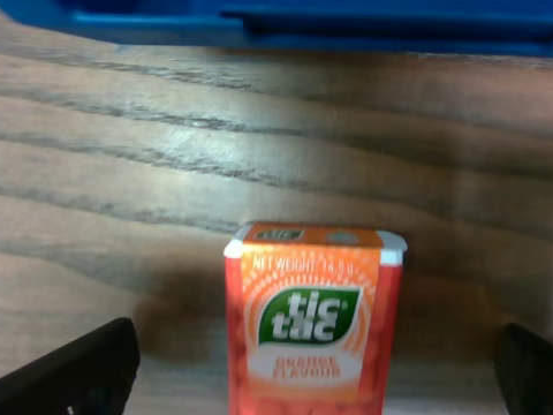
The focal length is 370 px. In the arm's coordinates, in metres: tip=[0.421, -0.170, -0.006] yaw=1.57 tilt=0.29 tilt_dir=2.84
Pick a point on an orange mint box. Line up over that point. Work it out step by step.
Orange mint box: at (313, 317)
Going straight down, the gripper lands at: (309, 346)
Error right in the picture ≈ 0.001 m
Error up in the picture ≈ 0.016 m
Picture right, in the arm's axes = (cos(yaw), sin(yaw)) = (cos(1.57), sin(1.57)) = (0.001, 1.000)
Picture up, in the arm's axes = (-sin(yaw), cos(yaw)) = (-1.000, 0.001)
Move = error right × picture right + error up × picture up = 0.001 × (0.001, 1.000) + 0.016 × (-1.000, 0.001) = (-0.016, 0.001) m
Goal = tip + move = (0.421, -0.170) + (-0.016, 0.001) = (0.405, -0.169) m
Length of the move = √((-0.016)² + 0.001²) = 0.016 m
Lined up before the move (within 0.02 m)? 0.016 < 0.02, so yes
